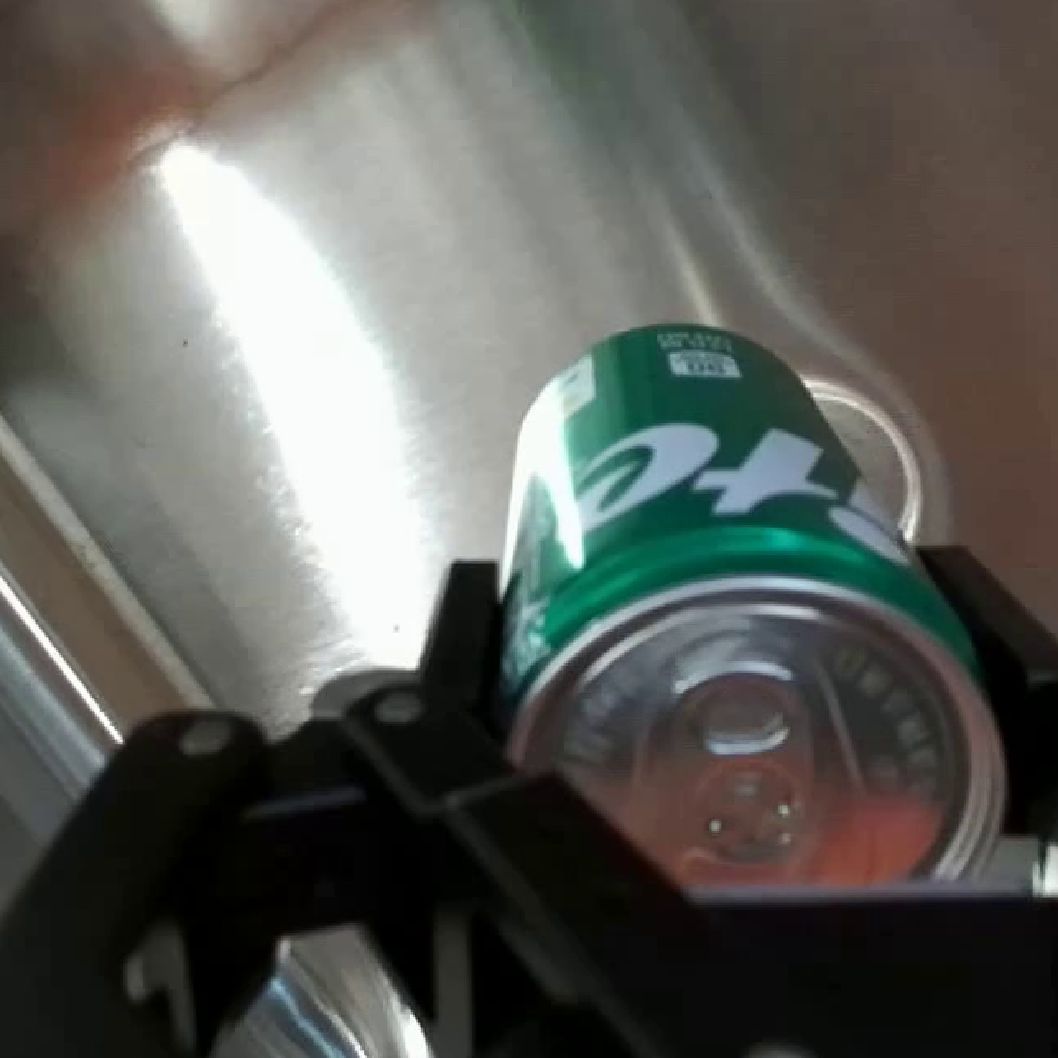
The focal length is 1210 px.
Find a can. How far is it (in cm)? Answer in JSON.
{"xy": [739, 660], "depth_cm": 12.8}
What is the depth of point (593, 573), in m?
0.134
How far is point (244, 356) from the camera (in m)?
0.296
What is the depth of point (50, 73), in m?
0.266
